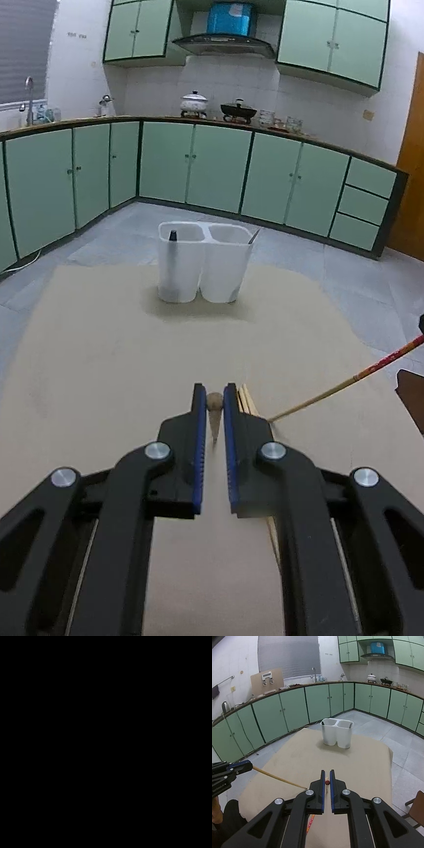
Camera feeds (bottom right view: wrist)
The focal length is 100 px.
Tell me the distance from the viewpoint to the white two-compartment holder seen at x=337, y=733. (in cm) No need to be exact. 46 centimeters
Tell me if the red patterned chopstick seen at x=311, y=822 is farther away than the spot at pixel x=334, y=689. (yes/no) no
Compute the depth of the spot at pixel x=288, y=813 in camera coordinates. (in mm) 60 millimeters
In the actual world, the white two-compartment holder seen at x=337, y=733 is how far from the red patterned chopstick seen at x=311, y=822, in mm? 378 millimeters
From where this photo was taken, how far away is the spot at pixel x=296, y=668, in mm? 1684 millimeters
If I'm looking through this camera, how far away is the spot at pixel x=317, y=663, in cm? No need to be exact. 186 centimeters
